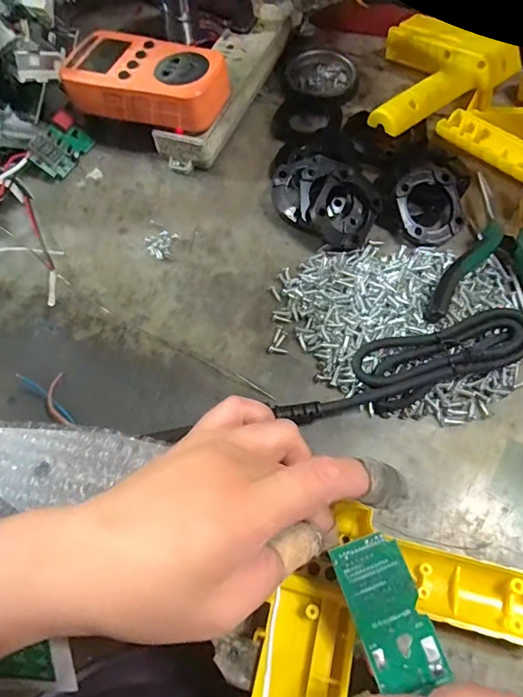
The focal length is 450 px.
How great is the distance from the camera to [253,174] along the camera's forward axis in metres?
0.396

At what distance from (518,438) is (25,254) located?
0.375 metres

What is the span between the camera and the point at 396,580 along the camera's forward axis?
213mm

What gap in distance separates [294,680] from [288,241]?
28.4cm

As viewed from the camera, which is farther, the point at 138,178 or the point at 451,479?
the point at 138,178

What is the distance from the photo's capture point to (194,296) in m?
0.337

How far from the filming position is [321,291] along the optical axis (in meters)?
0.325

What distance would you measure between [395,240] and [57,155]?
0.953 ft

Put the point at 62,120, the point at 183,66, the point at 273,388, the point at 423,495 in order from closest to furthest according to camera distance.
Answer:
the point at 423,495, the point at 273,388, the point at 183,66, the point at 62,120

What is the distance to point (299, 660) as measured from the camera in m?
0.233

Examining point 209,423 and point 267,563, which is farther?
point 209,423

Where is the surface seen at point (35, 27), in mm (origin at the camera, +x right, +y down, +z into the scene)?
(-195, -277, 392)

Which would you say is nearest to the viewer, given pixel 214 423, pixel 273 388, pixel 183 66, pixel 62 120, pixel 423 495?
pixel 214 423

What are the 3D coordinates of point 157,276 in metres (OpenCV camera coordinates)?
(-0.078, -0.055, 0.344)

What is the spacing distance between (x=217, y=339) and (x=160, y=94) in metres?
0.196

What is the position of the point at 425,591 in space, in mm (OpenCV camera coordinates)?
(83, 124, 231)

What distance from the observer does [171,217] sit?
1.211 ft

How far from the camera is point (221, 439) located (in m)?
0.214

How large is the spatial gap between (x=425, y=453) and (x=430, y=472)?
12 mm

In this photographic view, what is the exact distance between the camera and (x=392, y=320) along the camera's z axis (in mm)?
303

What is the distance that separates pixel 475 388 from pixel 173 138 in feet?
0.987

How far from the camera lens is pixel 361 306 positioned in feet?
1.023

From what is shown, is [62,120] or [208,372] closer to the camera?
[208,372]
